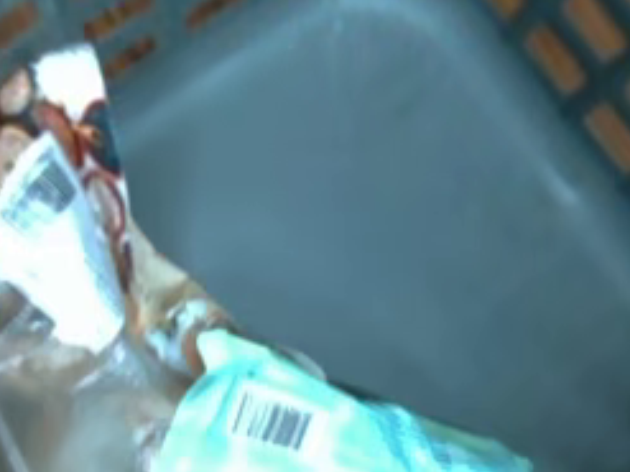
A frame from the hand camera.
Let me know the length of the white printed label at <42, 241>. Measure in m. Answer: 0.051 m
How wide is the white printed label at <42, 241>, so I know how far to open the claw? Measure in m. Answer: 0.029 m
Could you estimate how far the white printed label at <42, 241> is from the camera? Measure in m. Answer: 0.223 m
